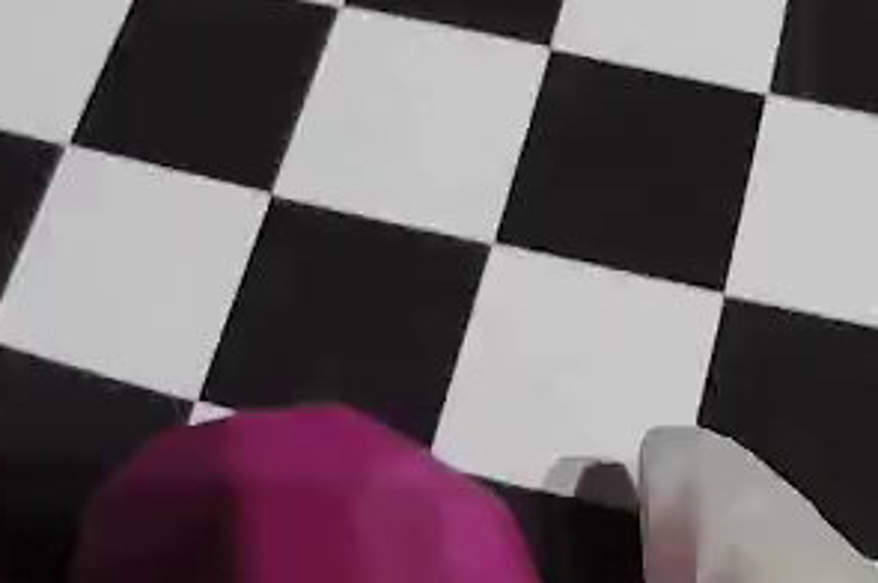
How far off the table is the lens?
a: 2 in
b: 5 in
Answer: b
